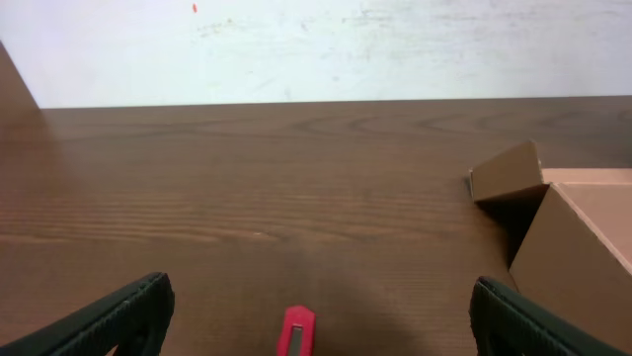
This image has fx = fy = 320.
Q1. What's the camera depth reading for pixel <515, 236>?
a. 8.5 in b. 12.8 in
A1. b.

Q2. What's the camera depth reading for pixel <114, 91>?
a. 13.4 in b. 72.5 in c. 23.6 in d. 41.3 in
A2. c.

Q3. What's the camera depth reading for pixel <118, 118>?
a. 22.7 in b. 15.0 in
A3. a.

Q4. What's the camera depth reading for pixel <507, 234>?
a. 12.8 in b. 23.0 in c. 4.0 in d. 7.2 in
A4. a.

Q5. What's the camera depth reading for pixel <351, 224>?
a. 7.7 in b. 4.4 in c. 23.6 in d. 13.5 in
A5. d.

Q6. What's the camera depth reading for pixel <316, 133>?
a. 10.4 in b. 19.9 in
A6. b.

